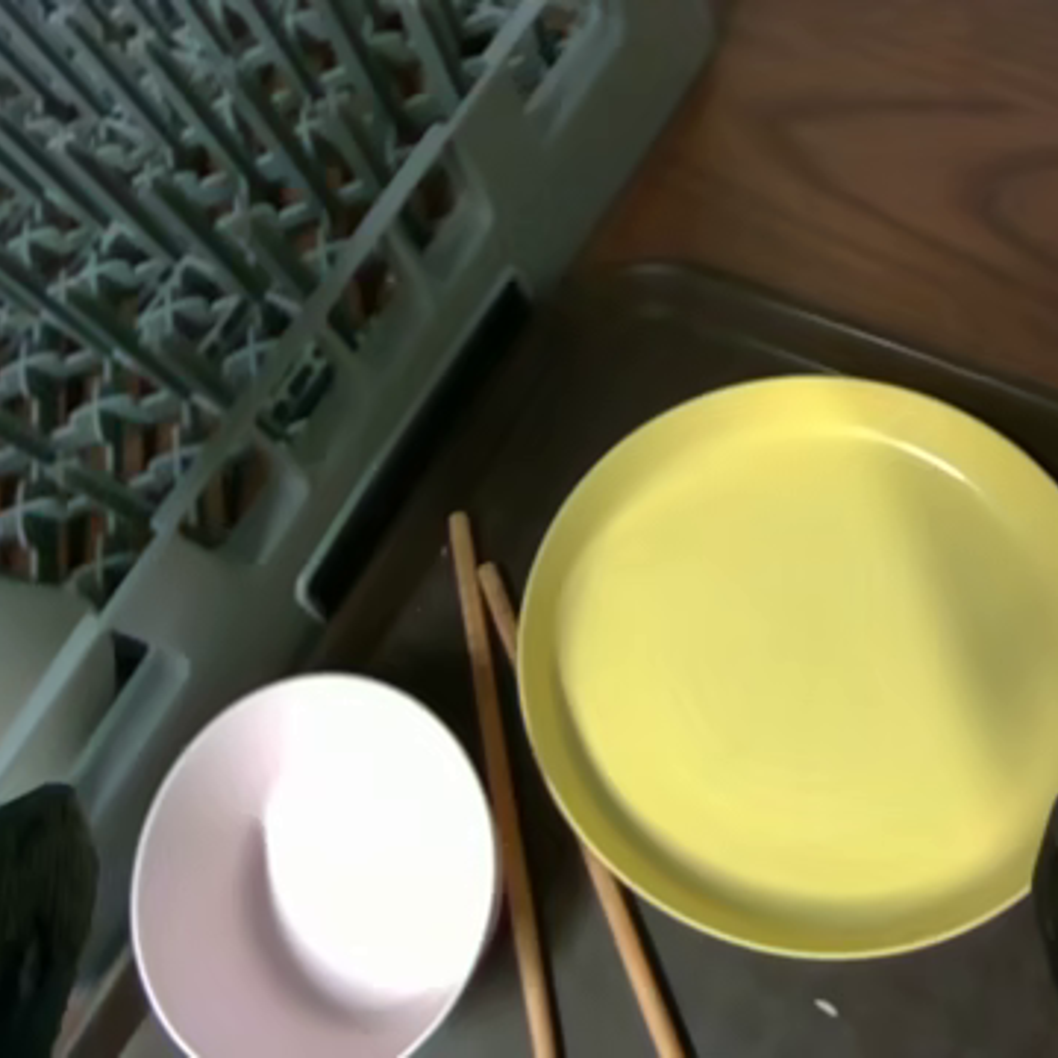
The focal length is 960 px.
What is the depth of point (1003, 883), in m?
0.27
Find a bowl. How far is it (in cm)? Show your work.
Location: (315, 850)
Edges: (136, 866), (495, 866)
Size in the image = 495 - 136 = 359 px
Actual size ~ 11.3 cm
Distance from the camera = focal length * actual size / size in the image = 960 * 11.3 / 359 = 30.2 cm
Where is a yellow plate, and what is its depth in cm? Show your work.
Location: (827, 642)
Edges: (641, 894), (998, 435)
Size in the image = sqrt((998 - 641)**2 + (894 - 435)**2) = 581 px
Actual size ~ 18.6 cm
Distance from the camera = focal length * actual size / size in the image = 960 * 18.6 / 581 = 30.7 cm
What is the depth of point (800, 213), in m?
0.39
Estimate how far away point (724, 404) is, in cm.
33.8
